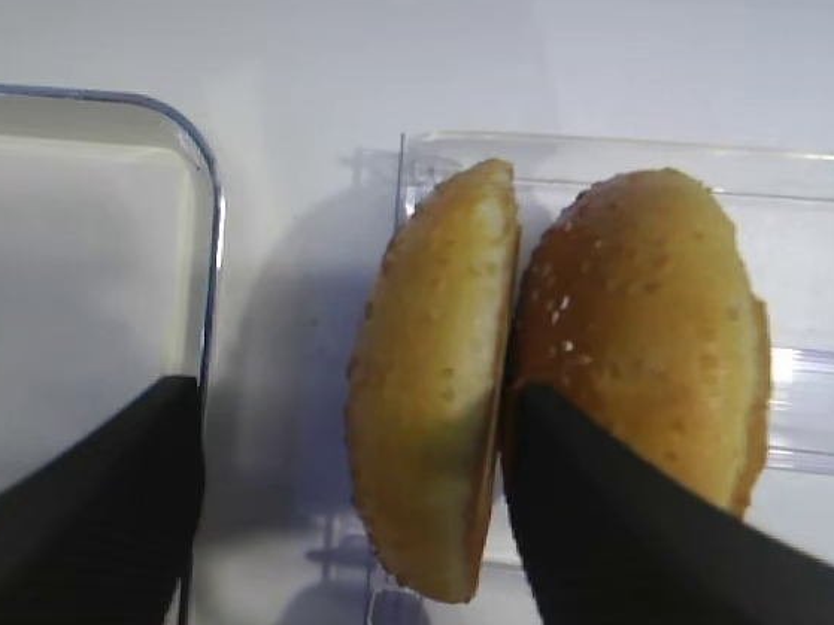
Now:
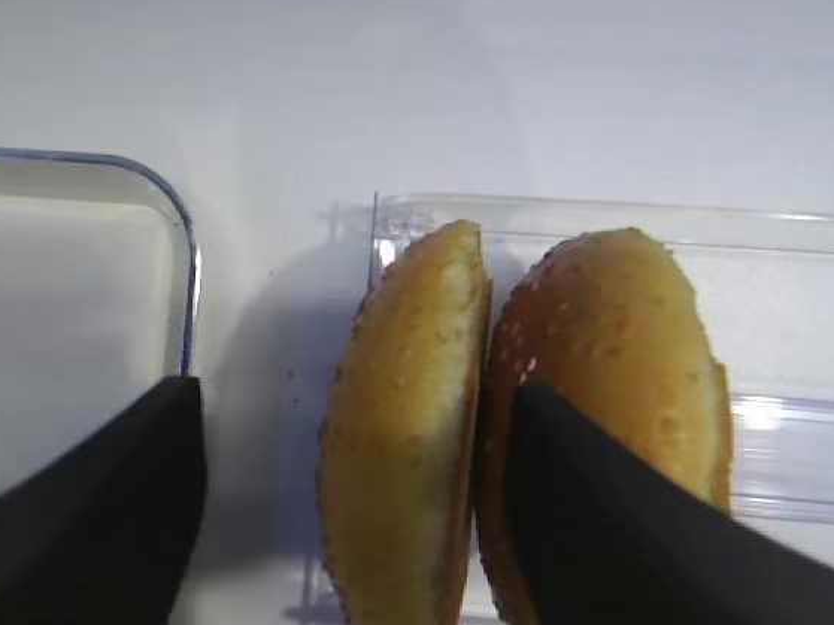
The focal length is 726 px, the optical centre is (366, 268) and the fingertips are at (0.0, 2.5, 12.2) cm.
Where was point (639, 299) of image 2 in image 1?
[678, 235]
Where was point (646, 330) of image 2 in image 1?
[685, 266]
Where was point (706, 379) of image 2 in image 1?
[746, 316]
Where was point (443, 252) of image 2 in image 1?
[476, 188]
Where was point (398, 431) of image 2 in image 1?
[431, 365]
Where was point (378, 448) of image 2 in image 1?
[409, 381]
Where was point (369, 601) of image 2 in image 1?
[397, 534]
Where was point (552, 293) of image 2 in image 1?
[587, 231]
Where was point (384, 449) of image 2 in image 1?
[415, 383]
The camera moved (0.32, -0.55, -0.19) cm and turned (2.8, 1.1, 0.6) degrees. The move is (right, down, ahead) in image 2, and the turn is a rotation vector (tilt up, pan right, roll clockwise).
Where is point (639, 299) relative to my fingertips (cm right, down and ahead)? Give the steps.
Same point in image 1: (678, 235)
Lens distortion: small
With the camera's turn undone = (678, 235) rotated by (-2.8, -1.1, -0.6) degrees = (661, 267)
Disparity in y = 267 - 299 = -32 px
Pixels from centre = 267 - 268 = -1 px
Depth = (focal length · move down - pixels from centre · move ahead) / disparity = (726 · (-0.55) - (-1) · (-0.19)) / (-32) = (-399.3 - 0.19) / (-32) = -399.49 / (-32) = 12.5 cm
Right of the camera = (x - centre x) · depth / focal length = (639 - 366) · 12.5 / 726 = 4.7 cm
Down from the camera = (y - centre y) · depth / focal length = (299 - 268) · 12.5 / 726 = 0.5 cm
From the fingertips = (right, down, depth) - fingertips = (4.7, 0.5, 12.5) - (0.0, 2.5, 12.2) = (4.7, -2.0, 0.3) cm
If I closed now, would that point be between the fingertips? no
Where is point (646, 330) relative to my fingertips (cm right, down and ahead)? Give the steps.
Same point in image 1: (685, 266)
Lens distortion: small
With the camera's turn undone = (685, 266) rotated by (-2.8, -1.1, -0.6) degrees = (669, 298)
Disparity in y = 298 - 330 = -32 px
Pixels from centre = 298 - 268 = 30 px
Depth = (focal length · move down - pixels from centre · move ahead) / disparity = (726 · (-0.55) - 30 · (-0.19)) / (-32) = (-399.3 - (-5.7)) / (-32) = -393.6 / (-32) = 12.3 cm
Right of the camera = (x - centre x) · depth / focal length = (646 - 366) · 12.3 / 726 = 4.7 cm
Down from the camera = (y - centre y) · depth / focal length = (330 - 268) · 12.3 / 726 = 1.1 cm
From the fingertips = (right, down, depth) - fingertips = (4.7, 1.1, 12.3) - (0.0, 2.5, 12.2) = (4.7, -1.4, 0.1) cm
If I closed now, would that point be between the fingertips? maybe
